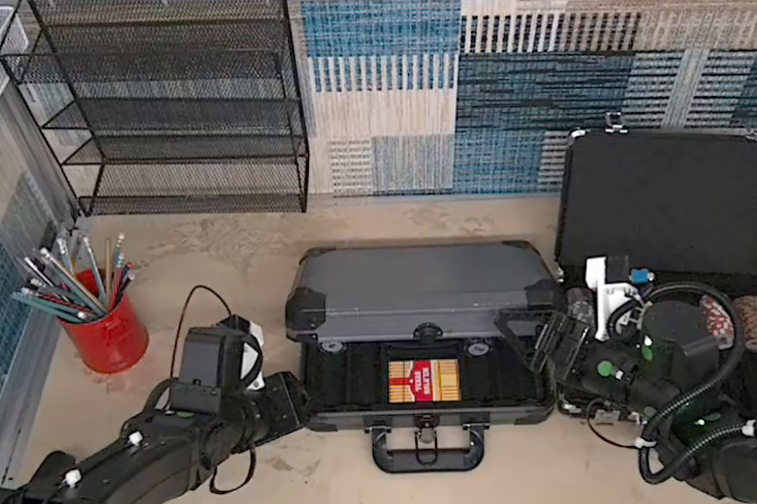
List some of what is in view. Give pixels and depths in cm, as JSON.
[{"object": "black mesh shelf rack", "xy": [152, 100], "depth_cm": 112.1}, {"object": "red metal pencil bucket", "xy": [115, 341], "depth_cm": 97.9}, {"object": "brown poker chip stack", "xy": [753, 333], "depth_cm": 101.3}]
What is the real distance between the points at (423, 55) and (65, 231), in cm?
66.4
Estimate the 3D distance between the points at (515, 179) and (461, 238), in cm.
14.6
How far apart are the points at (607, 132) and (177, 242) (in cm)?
66.0
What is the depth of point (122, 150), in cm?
117.2
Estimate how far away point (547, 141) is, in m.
1.193
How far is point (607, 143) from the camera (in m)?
1.001
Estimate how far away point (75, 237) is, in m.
1.222
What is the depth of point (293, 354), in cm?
100.7
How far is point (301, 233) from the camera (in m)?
1.167
